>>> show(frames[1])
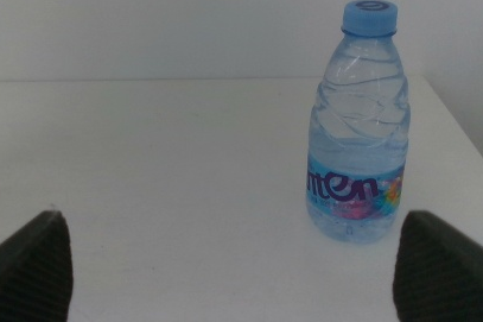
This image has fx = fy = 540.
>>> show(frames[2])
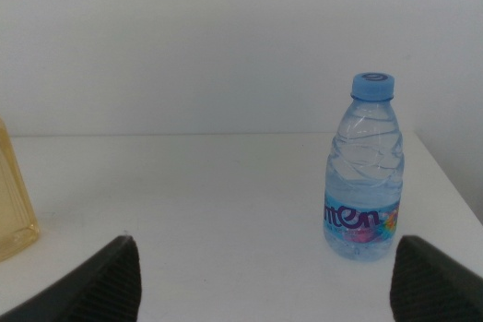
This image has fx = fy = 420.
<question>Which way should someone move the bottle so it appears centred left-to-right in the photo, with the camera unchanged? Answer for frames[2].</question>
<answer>left</answer>
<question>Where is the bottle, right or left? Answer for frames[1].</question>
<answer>right</answer>
